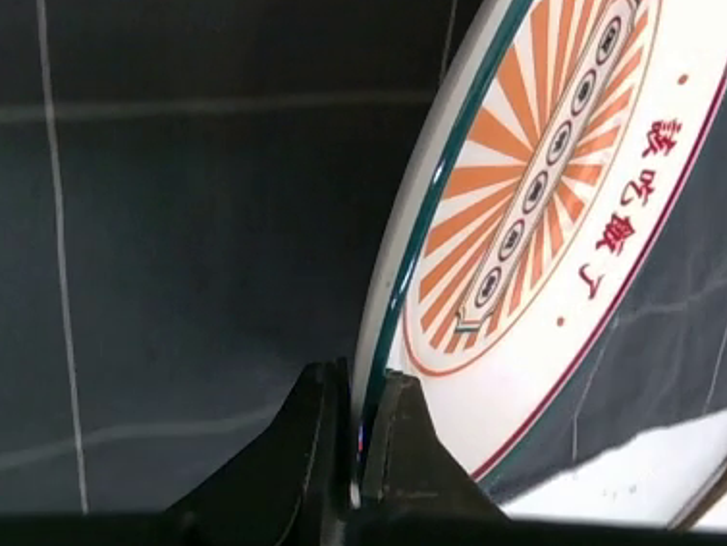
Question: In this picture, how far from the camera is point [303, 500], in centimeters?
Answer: 8 cm

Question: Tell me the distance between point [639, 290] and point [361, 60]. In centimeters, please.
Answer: 16 cm

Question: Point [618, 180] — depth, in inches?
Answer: 8 in

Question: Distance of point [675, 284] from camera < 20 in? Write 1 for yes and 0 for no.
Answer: 1

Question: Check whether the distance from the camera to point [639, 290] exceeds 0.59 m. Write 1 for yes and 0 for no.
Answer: 0

